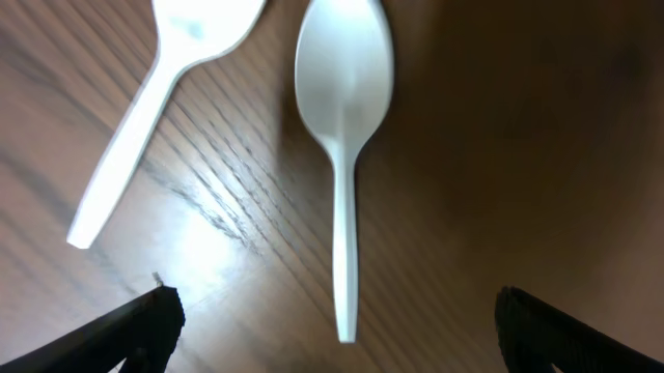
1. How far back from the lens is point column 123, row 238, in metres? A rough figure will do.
0.16 metres
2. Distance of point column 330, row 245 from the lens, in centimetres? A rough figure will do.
16 centimetres
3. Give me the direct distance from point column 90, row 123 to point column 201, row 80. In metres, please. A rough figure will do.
0.05 metres
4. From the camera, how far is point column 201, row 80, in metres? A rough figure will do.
0.14 metres
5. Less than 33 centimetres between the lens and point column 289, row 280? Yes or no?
yes
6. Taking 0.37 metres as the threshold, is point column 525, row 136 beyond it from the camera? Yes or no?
no
